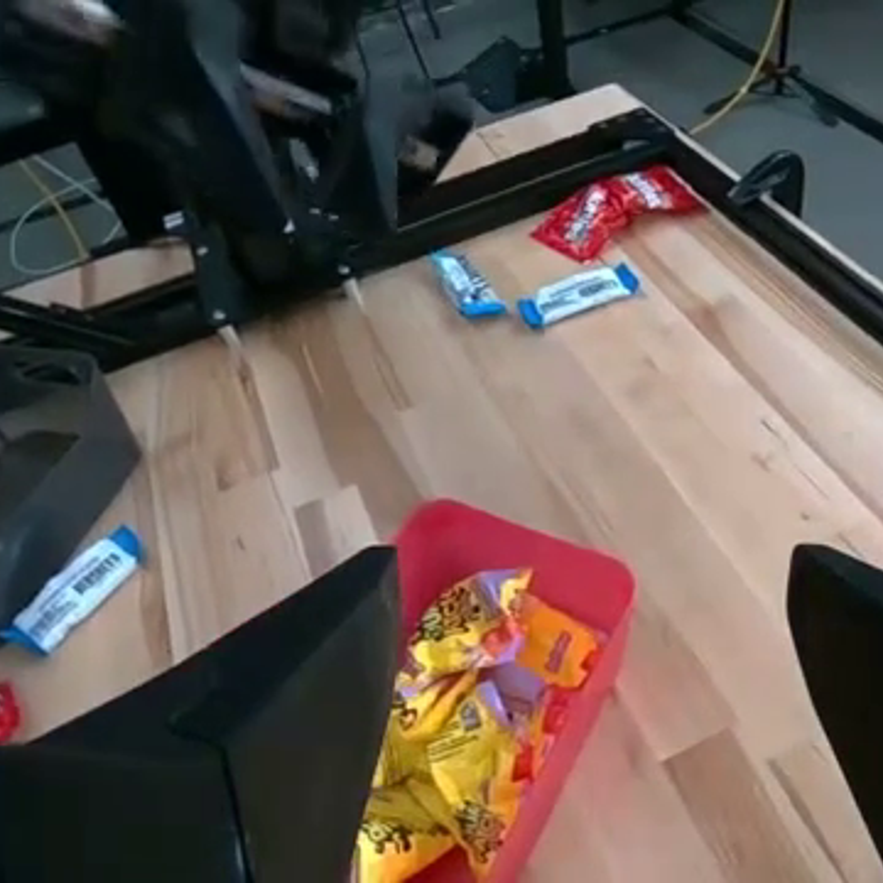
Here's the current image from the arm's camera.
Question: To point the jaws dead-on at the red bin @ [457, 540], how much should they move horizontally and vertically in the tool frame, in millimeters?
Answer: Left 50 mm; down 146 mm.

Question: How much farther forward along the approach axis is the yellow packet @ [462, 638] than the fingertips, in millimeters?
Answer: 229 mm.

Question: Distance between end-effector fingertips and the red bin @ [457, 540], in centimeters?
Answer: 32.7 cm.

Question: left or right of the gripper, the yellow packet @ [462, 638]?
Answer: Left.

